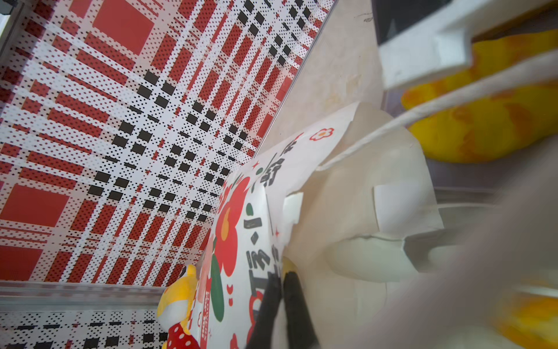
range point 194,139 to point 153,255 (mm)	307
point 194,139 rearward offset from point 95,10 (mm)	154
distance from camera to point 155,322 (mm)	490
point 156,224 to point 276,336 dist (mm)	536
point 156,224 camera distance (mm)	496
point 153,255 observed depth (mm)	513
